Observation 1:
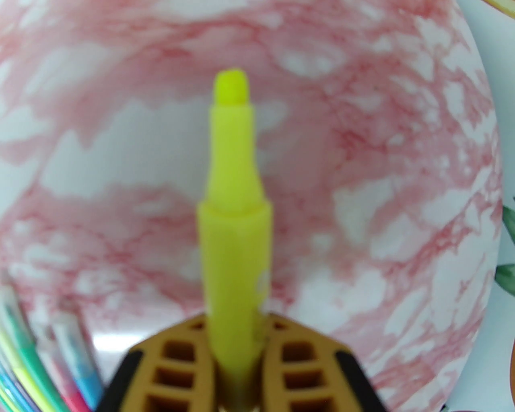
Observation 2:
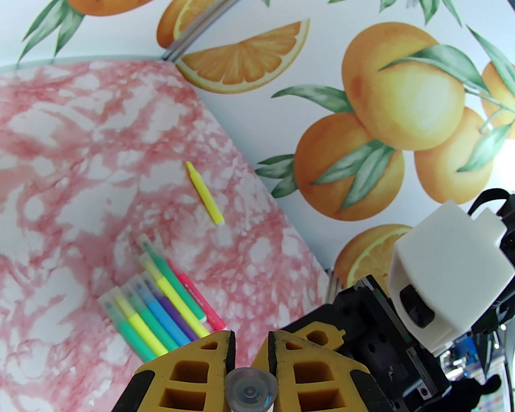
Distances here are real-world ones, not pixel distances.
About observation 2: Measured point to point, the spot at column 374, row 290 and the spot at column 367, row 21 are 23 inches apart.
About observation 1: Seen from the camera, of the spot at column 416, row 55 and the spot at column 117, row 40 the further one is the spot at column 416, row 55.
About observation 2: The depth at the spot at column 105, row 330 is 9 inches.
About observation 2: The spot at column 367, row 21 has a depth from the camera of 17 inches.
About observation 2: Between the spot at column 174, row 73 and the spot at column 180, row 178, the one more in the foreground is the spot at column 180, row 178.
